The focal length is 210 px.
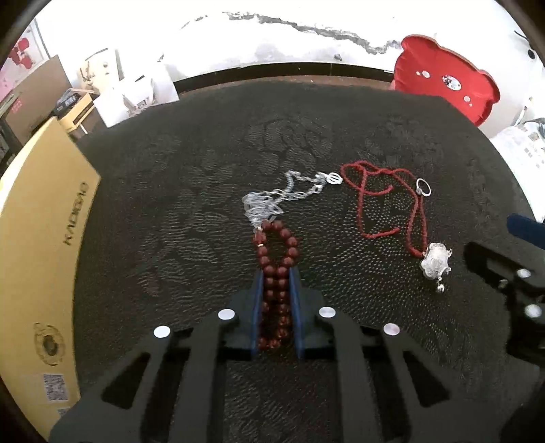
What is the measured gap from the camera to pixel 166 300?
0.128 metres

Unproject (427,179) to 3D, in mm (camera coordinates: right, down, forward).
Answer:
(158, -43, 168)

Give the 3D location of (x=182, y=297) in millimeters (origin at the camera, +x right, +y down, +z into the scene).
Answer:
(-63, 53, 129)

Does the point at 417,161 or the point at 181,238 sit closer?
the point at 181,238

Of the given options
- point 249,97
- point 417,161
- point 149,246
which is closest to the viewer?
point 149,246

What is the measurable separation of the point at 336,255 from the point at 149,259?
0.466ft

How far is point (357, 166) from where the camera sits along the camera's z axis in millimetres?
172

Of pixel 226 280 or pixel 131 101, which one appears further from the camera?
pixel 131 101

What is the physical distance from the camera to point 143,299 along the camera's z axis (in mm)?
127

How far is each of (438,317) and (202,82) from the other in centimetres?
158.1

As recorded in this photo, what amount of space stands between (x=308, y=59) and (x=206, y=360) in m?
1.557

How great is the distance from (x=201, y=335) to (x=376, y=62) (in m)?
1.754

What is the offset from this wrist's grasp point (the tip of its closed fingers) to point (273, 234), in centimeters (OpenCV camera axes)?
(0.0, -2.6, 1.7)

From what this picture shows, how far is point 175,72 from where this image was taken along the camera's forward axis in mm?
1041

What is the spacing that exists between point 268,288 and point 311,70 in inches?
59.57

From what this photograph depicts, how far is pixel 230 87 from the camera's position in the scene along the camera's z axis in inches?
10.46

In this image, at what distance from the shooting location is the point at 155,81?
30.84 inches

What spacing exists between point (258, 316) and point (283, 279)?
0.043 m

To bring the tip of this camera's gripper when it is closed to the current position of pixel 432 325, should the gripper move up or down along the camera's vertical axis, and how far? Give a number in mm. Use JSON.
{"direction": "down", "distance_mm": 42}

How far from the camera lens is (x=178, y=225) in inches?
6.14

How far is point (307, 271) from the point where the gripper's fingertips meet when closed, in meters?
0.023

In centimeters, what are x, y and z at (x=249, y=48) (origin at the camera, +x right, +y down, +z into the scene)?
(-15.4, -110.3, 99.1)

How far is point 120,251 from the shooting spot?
0.146m

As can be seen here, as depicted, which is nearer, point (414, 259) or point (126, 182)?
point (414, 259)

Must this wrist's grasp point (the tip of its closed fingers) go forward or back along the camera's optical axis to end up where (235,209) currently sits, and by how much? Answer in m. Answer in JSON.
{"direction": "forward", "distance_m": 0.030}

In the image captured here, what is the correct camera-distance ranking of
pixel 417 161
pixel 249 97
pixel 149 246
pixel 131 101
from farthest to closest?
pixel 131 101, pixel 249 97, pixel 417 161, pixel 149 246

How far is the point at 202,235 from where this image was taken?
15.1cm
